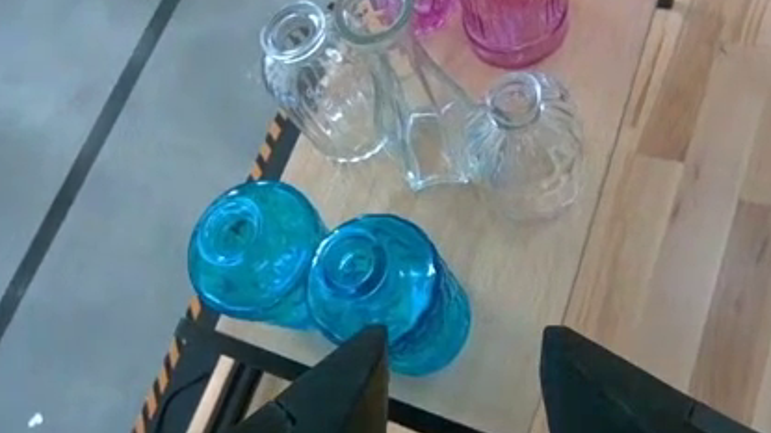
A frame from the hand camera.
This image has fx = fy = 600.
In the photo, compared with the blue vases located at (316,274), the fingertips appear lower.
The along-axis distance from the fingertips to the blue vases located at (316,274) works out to 14 cm.
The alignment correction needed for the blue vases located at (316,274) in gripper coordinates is 5 cm left and 4 cm down.
